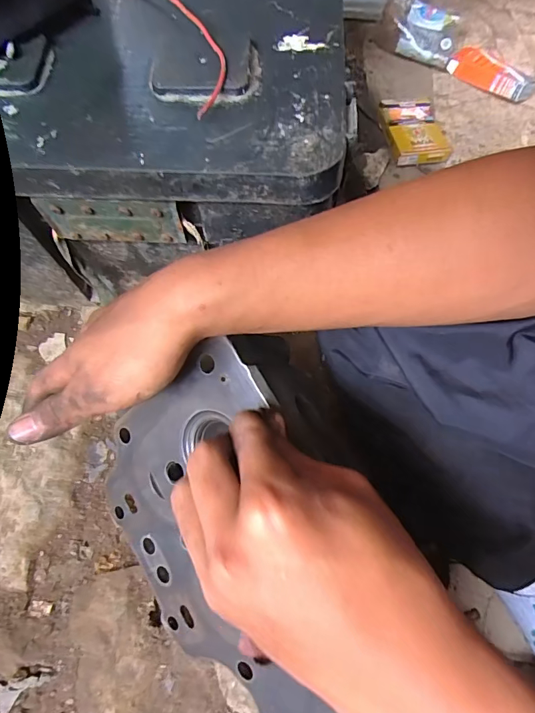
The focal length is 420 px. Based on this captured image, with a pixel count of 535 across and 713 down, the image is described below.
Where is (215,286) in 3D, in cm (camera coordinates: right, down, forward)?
(-2.7, -3.5, 21.6)

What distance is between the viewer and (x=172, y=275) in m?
0.22

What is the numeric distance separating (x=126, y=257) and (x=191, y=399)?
218 mm

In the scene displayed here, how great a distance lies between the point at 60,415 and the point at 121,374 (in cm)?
5.2

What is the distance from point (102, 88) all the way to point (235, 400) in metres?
0.24

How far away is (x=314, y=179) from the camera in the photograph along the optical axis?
0.933 ft

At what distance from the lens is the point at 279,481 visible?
6.58 inches

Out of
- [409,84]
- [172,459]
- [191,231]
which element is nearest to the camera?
[172,459]

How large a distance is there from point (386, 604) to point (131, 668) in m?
0.31

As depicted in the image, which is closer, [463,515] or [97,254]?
[463,515]

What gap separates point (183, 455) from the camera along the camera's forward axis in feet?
0.93

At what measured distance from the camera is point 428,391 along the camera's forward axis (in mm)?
266

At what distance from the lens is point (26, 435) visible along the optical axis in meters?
0.25

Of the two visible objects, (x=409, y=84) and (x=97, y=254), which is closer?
(x=97, y=254)

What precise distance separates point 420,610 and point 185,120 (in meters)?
0.31

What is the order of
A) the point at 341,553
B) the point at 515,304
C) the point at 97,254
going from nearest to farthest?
the point at 341,553 → the point at 515,304 → the point at 97,254

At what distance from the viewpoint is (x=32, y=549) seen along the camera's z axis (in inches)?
15.81

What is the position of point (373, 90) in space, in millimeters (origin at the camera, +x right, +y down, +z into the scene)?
(151, -379, 605)

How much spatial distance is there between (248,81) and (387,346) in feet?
0.69

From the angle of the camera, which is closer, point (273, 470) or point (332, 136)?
point (273, 470)

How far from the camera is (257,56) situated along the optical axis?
314 millimetres

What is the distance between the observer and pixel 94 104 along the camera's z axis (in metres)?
0.30

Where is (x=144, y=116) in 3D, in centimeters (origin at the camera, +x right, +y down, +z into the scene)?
(-8.6, -16.7, 29.6)
